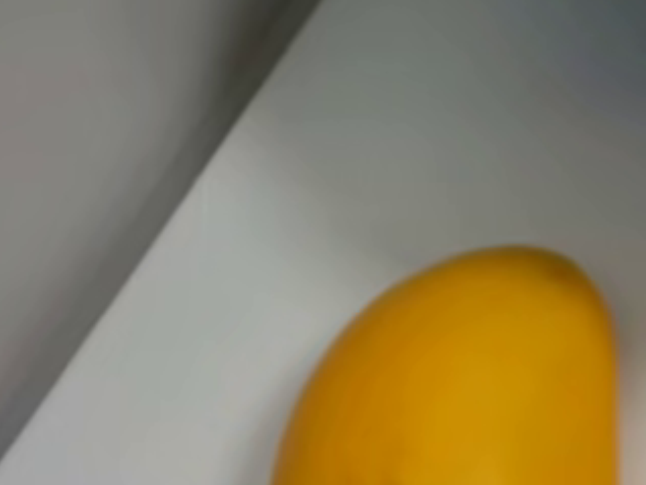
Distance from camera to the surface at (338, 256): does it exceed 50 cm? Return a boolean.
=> False
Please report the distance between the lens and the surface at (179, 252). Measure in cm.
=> 27.2 cm.
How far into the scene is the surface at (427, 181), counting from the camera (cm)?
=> 25.6 cm.
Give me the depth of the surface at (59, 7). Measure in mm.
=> 214 mm.
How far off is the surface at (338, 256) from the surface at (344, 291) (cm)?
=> 0.8 cm.
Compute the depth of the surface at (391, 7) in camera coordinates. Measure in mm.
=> 267 mm.
